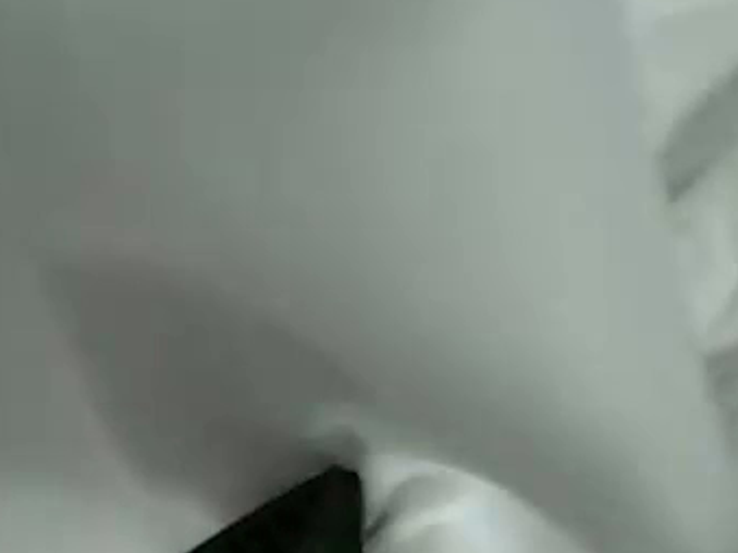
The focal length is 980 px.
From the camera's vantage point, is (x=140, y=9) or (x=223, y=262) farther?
(x=223, y=262)

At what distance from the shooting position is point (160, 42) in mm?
111

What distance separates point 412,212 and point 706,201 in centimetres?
4.1

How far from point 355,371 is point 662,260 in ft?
0.151

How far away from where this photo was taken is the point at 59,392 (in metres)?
0.123

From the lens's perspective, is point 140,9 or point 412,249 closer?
point 140,9

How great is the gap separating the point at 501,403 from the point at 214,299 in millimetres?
43

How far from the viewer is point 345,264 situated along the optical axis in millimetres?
134

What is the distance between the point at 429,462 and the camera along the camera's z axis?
0.146 m

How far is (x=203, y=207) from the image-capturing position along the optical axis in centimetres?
13.1

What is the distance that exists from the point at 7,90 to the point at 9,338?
29 millimetres

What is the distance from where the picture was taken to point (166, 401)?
0.141 meters

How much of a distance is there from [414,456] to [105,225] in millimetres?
57

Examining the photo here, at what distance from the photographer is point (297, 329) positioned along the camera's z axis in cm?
13.6

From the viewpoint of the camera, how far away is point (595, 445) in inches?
5.47

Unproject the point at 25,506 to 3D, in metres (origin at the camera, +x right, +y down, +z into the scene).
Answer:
(-0.044, 0.029, 0.125)

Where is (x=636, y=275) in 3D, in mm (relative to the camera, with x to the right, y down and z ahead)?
(37, 0, 136)

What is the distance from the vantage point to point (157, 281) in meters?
0.133

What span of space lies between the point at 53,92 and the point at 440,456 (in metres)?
0.073

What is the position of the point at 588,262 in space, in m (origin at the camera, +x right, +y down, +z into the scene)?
(0.030, -0.002, 0.135)

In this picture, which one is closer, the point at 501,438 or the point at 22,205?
the point at 22,205
